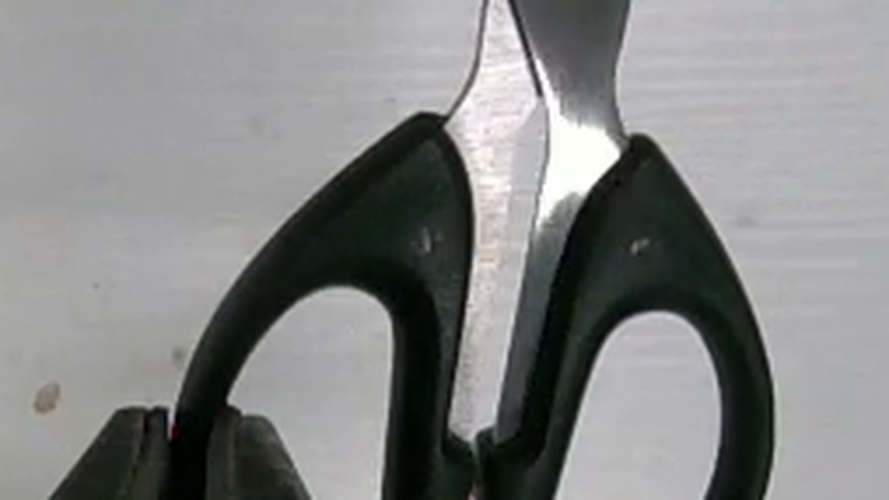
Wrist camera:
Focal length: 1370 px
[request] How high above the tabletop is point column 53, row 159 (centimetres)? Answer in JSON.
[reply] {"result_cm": 0.0}
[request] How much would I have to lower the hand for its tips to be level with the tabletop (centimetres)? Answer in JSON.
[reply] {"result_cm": 9.5}
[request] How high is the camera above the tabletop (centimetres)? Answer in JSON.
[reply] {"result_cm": 24.0}
